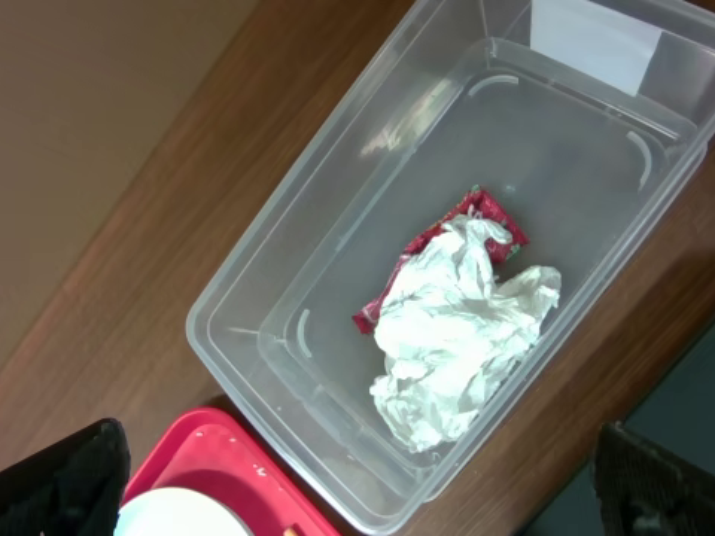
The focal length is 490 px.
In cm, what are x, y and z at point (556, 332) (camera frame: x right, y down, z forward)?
(10.0, 3.3, 24.2)

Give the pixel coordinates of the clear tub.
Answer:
(319,224)

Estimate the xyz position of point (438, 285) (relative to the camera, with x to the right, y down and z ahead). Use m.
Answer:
(0.056, 0.012, 0.332)

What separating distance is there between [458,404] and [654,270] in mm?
157

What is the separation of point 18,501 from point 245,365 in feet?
0.916

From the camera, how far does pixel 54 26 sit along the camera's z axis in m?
0.369

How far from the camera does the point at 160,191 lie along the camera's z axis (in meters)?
0.491

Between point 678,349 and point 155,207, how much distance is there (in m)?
0.462

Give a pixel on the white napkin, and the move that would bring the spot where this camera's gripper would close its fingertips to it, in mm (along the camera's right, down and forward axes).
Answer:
(461, 335), offset (66, 9, 215)

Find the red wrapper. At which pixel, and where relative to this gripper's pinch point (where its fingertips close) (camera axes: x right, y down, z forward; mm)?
(373, 308), offset (12, -4, 263)

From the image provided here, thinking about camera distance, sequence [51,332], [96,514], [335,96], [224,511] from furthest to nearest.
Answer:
[51,332] > [335,96] > [224,511] > [96,514]

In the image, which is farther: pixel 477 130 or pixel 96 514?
pixel 477 130

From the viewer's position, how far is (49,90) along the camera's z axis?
0.393 meters

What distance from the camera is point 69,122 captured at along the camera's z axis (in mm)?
421

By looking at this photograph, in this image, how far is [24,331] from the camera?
0.514 meters

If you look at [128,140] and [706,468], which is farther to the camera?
[128,140]

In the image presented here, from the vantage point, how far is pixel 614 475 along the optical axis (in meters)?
0.087

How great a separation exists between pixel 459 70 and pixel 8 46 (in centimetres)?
34.2

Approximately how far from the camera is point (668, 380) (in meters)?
0.300

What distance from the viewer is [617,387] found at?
0.310 m
